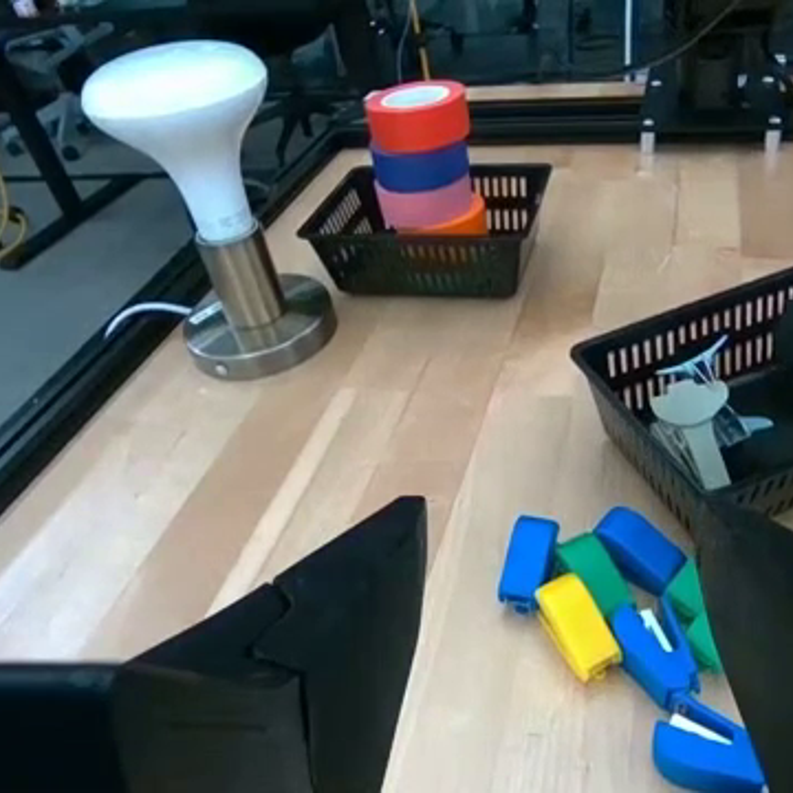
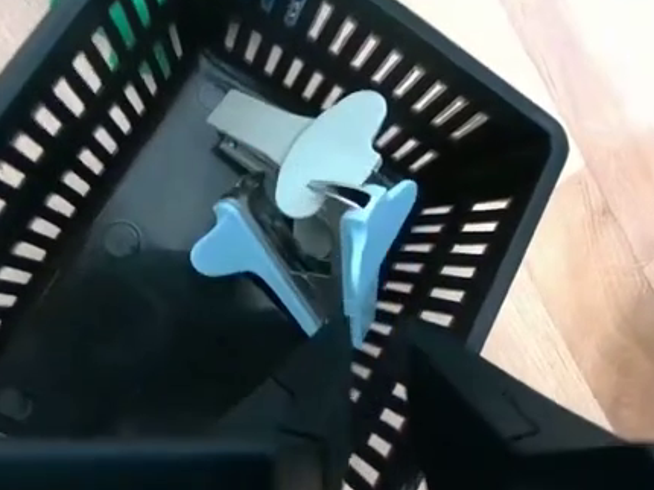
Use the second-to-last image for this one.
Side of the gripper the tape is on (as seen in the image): left
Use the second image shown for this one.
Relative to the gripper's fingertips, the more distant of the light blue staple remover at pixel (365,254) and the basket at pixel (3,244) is the basket.
